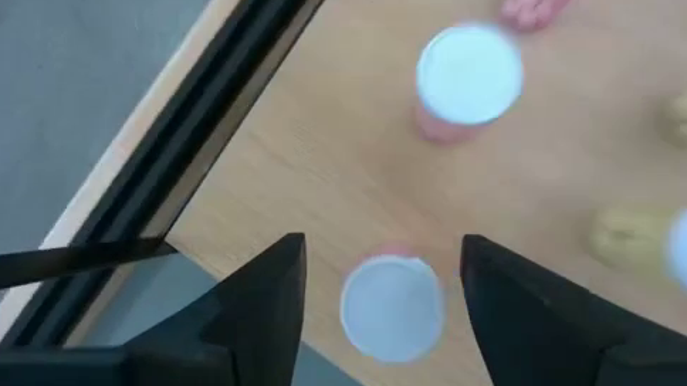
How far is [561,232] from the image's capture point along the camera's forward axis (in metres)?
0.153

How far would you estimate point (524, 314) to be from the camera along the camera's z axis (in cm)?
7.6

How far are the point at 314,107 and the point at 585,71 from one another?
0.090 meters

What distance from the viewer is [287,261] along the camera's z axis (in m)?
0.090

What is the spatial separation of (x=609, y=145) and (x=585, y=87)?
21mm

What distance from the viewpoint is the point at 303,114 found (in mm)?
158

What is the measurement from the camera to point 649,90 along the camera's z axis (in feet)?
0.476

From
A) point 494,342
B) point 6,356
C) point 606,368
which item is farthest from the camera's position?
point 494,342

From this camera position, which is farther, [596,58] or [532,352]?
[596,58]

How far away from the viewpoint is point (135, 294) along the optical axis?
0.682ft

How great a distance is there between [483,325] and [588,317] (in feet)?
0.098

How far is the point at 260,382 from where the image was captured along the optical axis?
0.071 m

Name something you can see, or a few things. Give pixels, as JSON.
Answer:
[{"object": "small pink bottle", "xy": [392, 308]}]

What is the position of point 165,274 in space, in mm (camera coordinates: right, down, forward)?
(-80, 36, 206)

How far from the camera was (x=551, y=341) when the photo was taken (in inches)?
2.70

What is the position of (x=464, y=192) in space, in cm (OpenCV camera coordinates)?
(4.1, 0.0, 15.4)

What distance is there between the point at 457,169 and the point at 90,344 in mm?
174

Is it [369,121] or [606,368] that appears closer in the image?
[606,368]
